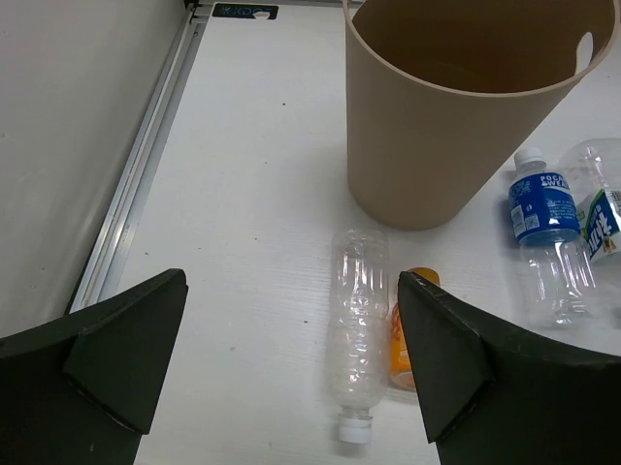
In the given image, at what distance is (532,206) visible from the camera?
16.29 inches

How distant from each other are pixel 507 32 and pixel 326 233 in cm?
27.5

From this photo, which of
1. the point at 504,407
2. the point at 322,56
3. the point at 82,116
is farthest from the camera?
the point at 322,56

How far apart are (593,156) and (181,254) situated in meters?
0.55

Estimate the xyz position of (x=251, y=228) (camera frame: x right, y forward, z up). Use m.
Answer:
(-0.064, 0.479, 0.010)

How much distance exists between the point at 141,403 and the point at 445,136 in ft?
0.85

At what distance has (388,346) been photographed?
384 mm

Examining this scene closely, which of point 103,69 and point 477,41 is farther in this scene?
point 103,69

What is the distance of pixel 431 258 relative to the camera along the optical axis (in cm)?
45.2

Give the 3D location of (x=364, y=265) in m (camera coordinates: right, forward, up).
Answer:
(0.071, 0.441, -0.034)

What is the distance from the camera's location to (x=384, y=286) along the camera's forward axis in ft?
1.41

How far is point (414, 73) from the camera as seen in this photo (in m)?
0.39

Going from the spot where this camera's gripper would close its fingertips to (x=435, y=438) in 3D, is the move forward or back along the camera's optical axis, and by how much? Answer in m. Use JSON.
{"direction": "back", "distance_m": 0.043}

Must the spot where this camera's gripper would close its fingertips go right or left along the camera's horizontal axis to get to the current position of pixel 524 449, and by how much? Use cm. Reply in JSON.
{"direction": "right", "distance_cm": 4.5}

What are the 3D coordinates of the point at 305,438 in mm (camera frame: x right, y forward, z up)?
(2, 385, -206)

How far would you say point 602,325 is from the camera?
1.352ft

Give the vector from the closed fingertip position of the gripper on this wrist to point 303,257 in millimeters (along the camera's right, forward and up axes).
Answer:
(6, 311, -9)

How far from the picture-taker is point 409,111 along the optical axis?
0.27 m

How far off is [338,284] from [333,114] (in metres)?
0.25

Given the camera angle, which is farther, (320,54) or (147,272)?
(320,54)

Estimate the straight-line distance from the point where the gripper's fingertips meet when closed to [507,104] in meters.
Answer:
0.19

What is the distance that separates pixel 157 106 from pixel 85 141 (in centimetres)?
14.0

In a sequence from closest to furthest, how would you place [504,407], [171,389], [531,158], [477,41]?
[504,407]
[477,41]
[171,389]
[531,158]

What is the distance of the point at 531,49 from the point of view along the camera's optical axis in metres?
0.33

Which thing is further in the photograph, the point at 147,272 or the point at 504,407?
the point at 147,272

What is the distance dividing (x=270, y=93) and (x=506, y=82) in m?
0.32

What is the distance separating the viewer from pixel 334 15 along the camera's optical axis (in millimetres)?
619
